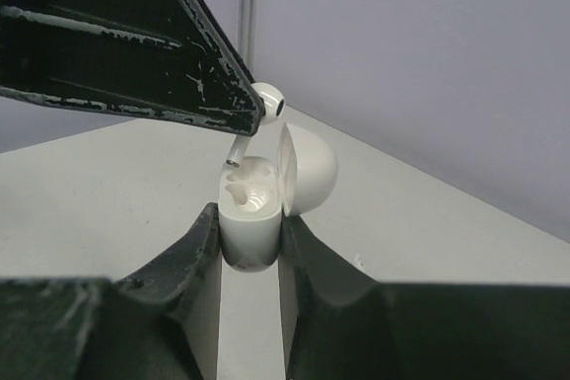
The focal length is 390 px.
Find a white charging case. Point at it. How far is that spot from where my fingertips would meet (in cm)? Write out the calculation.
Where the fingertips would meet: pixel (252, 213), depth: about 14.9 cm
White charging case: pixel (259, 190), depth: about 12.7 cm
Forward = object depth - fingertip depth = 12.7 - 14.9 = -2.2 cm
Right of the fingertips: about 0.3 cm
Down from the fingertips: about -1.0 cm
Distance = sqrt(forward^2 + right^2 + down^2) = sqrt((-2.2)^2 + 0.3^2 + (-1.0)^2) = 2.4 cm
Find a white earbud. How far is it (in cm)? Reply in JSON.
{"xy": [270, 95], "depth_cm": 13.5}
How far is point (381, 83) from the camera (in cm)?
68.7
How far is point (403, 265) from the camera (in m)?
0.459
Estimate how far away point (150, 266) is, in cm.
8.8
